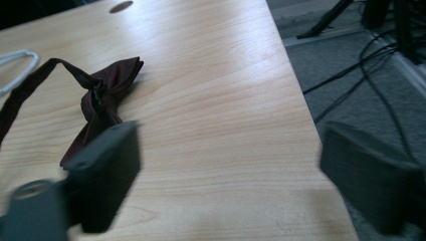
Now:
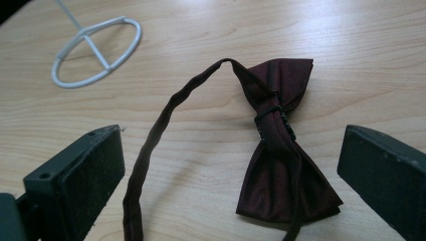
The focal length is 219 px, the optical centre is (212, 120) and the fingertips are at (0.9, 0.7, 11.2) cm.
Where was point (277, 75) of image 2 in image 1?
[115, 71]
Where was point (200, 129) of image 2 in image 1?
[61, 121]
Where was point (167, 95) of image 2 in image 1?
[44, 104]
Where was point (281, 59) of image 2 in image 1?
[121, 61]
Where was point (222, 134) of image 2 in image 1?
[76, 121]
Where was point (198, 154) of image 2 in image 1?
[54, 139]
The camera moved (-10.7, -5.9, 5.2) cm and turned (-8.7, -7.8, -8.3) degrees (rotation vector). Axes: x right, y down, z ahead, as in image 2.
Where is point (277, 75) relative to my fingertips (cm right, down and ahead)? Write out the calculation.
Match in image 1: (115, 71)
Lens distortion: small
Corrected for the turn = (115, 71) rotated by (8.7, 7.8, 8.3) degrees = (155, 26)
Shift in x = 155 - 277 = -122 px
Pixels from centre = 155 - 212 = -57 px
Depth = (focal length × move right - pixels from centre × move ahead) / shift = (219 × (-10.7) - (-57) × 5.2) / (-122) = (-2343.3 - (-296.4)) / (-122) = -2046.9 / (-122) = 16.8 cm
Right of the camera = (x - centre x) × depth / focal length = (277 - 212) × 16.8 / 219 = 5.0 cm
Down from the camera = (y - centre y) × depth / focal length = (75 - 120) × 16.8 / 219 = -3.5 cm
From the fingertips = (right, down, depth) - fingertips = (5.0, -3.5, 16.8) - (0.9, 0.7, 11.2) = (4.1, -4.2, 5.6) cm
Is that point where the fingertips would close? no
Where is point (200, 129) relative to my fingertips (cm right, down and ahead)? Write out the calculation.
Match in image 1: (61, 121)
Lens distortion: small
Corrected for the turn = (61, 121) rotated by (8.7, 7.8, 8.3) degrees = (103, 70)
Shift in x = 103 - 200 = -97 px
Pixels from centre = 103 - 212 = -109 px
Depth = (focal length × move right - pixels from centre × move ahead) / shift = (219 × (-10.7) - (-109) × 5.2) / (-97) = (-2343.3 - (-566.8)) / (-97) = -1776.5 / (-97) = 18.3 cm
Right of the camera = (x - centre x) × depth / focal length = (200 - 212) × 18.3 / 219 = -1.0 cm
Down from the camera = (y - centre y) × depth / focal length = (129 - 120) × 18.3 / 219 = 0.8 cm
From the fingertips = (right, down, depth) - fingertips = (-1.0, 0.8, 18.3) - (0.9, 0.7, 11.2) = (-1.9, 0.1, 7.1) cm
Is that point where the fingertips would close? no
